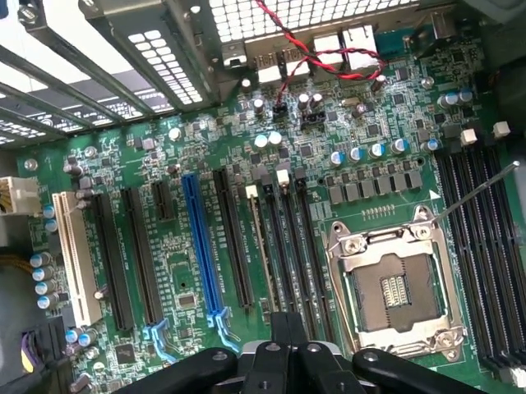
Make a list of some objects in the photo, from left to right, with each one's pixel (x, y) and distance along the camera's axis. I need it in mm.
1. white power connector: [18, 196]; 197 mm
2. green motherboard: [273, 190]; 201 mm

